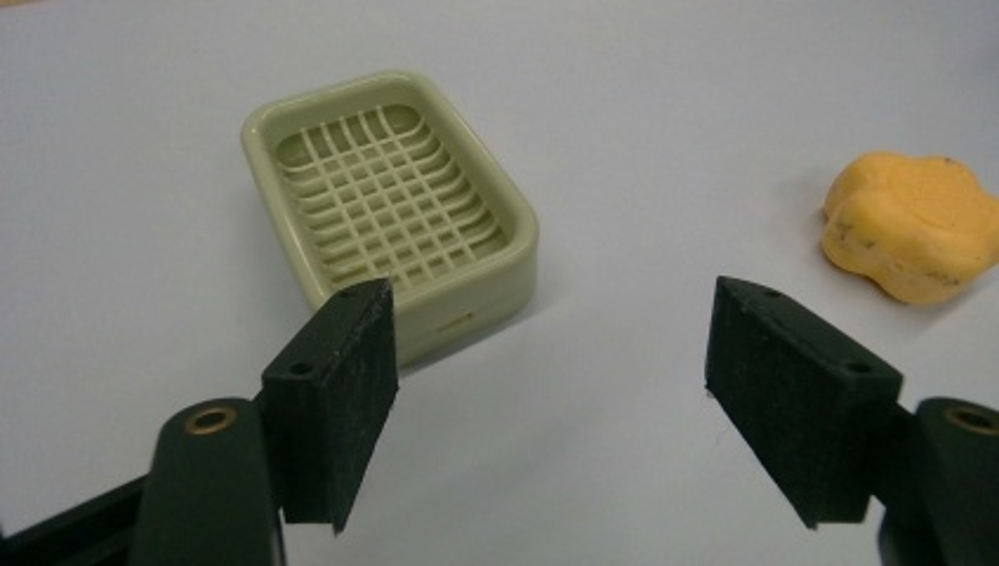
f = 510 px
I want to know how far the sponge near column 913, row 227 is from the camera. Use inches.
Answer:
7.4 inches
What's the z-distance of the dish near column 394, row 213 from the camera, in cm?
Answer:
20.2 centimeters
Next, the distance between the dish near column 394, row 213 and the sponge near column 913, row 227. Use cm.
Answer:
19.5 centimeters
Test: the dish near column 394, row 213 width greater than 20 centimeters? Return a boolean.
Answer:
false
